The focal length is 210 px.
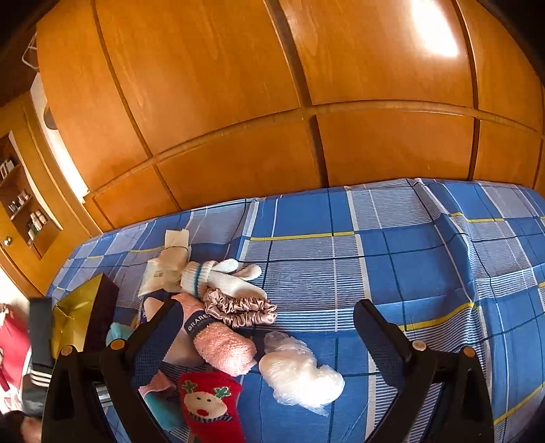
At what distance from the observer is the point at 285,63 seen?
265 mm

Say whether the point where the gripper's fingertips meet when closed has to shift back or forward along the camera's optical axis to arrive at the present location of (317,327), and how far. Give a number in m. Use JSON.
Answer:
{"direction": "forward", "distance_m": 0.080}

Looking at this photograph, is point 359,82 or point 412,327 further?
point 359,82

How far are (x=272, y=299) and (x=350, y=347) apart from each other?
111 millimetres

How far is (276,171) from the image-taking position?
1.388 feet

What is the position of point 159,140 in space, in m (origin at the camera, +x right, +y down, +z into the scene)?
(-0.249, -0.227, 0.401)

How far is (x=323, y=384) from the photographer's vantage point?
13.6 centimetres

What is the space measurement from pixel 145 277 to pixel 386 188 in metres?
0.461

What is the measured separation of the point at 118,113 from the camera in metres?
0.350

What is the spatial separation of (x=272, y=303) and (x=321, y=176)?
28.9 cm

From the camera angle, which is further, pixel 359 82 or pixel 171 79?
pixel 171 79

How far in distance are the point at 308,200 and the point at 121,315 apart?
0.404 m

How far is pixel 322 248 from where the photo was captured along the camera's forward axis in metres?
0.292

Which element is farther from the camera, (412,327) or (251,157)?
(251,157)

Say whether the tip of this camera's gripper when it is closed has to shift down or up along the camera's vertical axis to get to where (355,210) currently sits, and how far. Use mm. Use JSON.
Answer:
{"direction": "up", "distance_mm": 82}

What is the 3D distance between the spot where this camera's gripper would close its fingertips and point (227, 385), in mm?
110

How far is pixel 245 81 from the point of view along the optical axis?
0.980ft

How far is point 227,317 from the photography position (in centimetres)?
22.0

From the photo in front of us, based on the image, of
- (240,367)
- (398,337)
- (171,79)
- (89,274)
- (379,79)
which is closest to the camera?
(398,337)

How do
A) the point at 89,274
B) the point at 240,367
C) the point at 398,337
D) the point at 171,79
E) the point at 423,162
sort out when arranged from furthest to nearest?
the point at 89,274
the point at 423,162
the point at 171,79
the point at 240,367
the point at 398,337

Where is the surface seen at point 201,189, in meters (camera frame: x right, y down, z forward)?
(-0.162, -0.119, 0.484)

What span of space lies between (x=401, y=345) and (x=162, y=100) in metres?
0.509

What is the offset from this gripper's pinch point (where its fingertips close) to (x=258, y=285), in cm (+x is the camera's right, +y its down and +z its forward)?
(-1.4, 2.5, 14.4)

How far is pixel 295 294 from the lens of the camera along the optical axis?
25.0cm

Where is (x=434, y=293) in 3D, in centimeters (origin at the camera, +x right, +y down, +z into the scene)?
(19.9, 6.6, 18.6)

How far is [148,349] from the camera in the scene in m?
0.066

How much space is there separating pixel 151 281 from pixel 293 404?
0.283 meters
